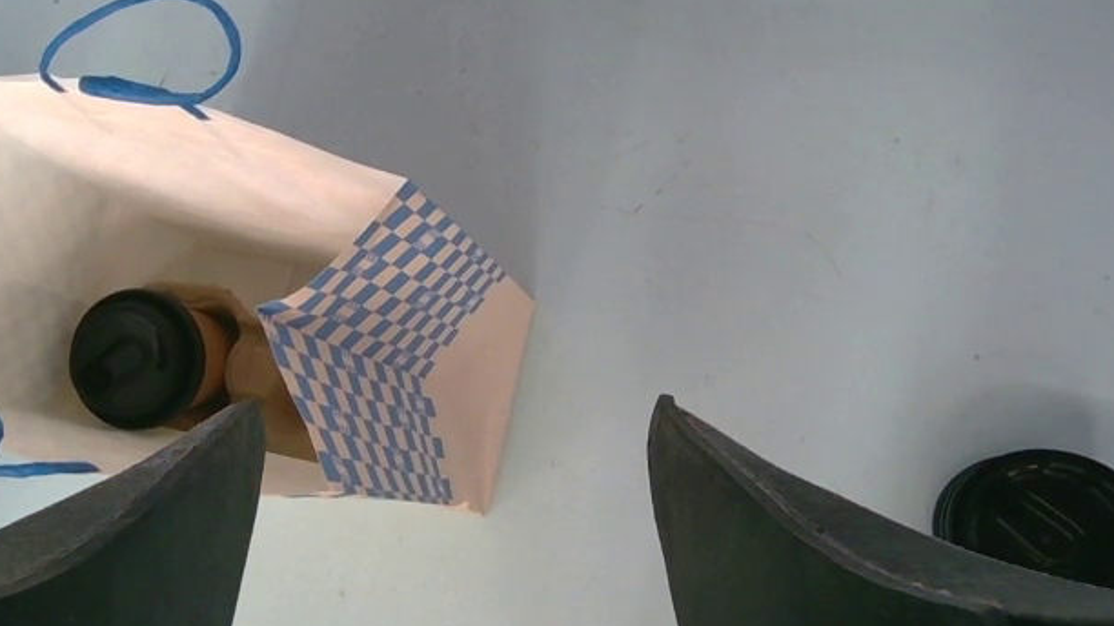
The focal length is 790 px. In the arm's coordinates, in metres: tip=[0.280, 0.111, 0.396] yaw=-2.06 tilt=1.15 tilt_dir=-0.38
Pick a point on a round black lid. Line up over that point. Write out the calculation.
Round black lid: at (1042, 510)
Spot straight below the gripper: (592, 498)
Gap right in the picture ≈ 0.240 m
Gap up in the picture ≈ -0.012 m
Picture right, in the arm's axes = (cos(yaw), sin(yaw)) = (cos(-2.06), sin(-2.06)) = (-0.470, -0.883)
Picture up, in the arm's axes = (-sin(yaw), cos(yaw)) = (0.883, -0.470)
Move = gap right * picture right + gap up * picture up = 0.240 * (-0.470, -0.883) + (-0.012) * (0.883, -0.470) = (-0.123, -0.206) m
Goal = tip + move = (0.280, 0.111) + (-0.123, -0.206) = (0.157, -0.095) m
Distance to move = sqrt((-0.123)^2 + (-0.206)^2) = 0.240 m
Already lined up (within 0.02 m)? 0.240 >= 0.02, so no
